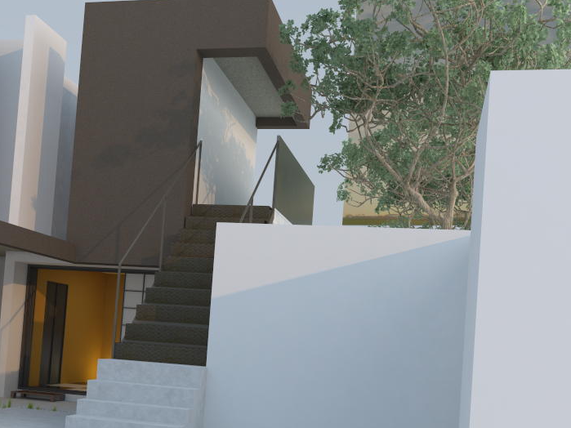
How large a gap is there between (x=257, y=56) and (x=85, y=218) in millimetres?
3324

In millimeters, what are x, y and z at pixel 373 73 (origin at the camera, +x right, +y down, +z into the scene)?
(1193, -1877, 10222)

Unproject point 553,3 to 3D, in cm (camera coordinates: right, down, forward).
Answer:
(283, -220, 814)

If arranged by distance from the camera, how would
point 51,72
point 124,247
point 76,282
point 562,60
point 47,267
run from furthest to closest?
point 76,282 → point 51,72 → point 47,267 → point 124,247 → point 562,60

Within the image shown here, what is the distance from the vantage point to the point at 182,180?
1004cm

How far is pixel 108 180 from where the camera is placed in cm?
1027

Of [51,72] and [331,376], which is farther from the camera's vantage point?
[51,72]

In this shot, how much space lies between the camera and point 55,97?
39.0ft

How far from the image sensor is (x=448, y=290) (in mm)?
6983

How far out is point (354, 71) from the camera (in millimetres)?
8872

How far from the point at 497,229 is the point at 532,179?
248mm

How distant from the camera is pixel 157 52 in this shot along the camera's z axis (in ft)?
34.3

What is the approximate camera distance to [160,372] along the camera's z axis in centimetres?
722

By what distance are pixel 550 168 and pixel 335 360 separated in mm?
4346

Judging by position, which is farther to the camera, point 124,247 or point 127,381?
point 124,247

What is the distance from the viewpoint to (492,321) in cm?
300

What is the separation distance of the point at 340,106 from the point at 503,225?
654 centimetres

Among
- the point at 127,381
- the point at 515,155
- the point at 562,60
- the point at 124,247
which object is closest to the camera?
the point at 515,155

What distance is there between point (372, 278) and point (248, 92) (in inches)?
241

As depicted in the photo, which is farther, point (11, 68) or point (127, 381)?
point (11, 68)

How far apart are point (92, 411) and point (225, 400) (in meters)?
1.33

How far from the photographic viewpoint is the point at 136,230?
1004cm

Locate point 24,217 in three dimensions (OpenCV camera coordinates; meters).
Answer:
(-3.97, 0.05, 10.96)
